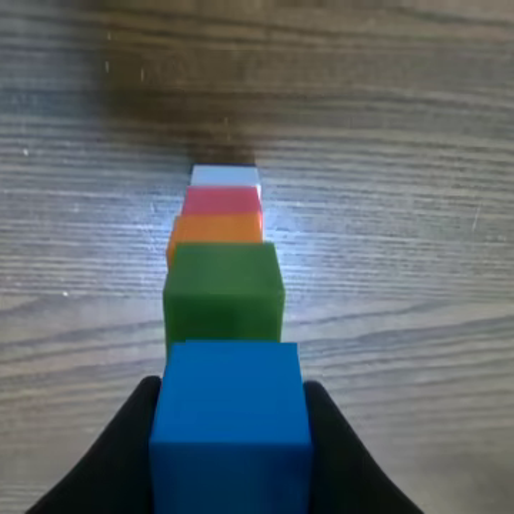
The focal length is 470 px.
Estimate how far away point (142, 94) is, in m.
0.180
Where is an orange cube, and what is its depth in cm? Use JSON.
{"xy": [229, 227], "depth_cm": 13.3}
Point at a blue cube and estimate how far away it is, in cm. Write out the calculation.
Location: (229, 440)
Opposite edges: (153, 427), (309, 427)
Size in pixels = 309 - 153 = 156 px
Actual size: about 2.5 cm
Distance from the camera = focal length * actual size / size in pixels = 470 * 2.5 / 156 = 7.5 cm
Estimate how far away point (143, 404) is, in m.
0.082
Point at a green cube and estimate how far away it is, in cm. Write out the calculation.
Location: (223, 300)
Opposite edges: (162, 297), (283, 288)
Size in pixels = sqrt((283 - 162)^2 + (297 - 288)^2) = 121 px
Actual size: about 2.6 cm
Distance from the camera = focal length * actual size / size in pixels = 470 * 2.6 / 121 = 10.1 cm
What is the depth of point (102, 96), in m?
0.180
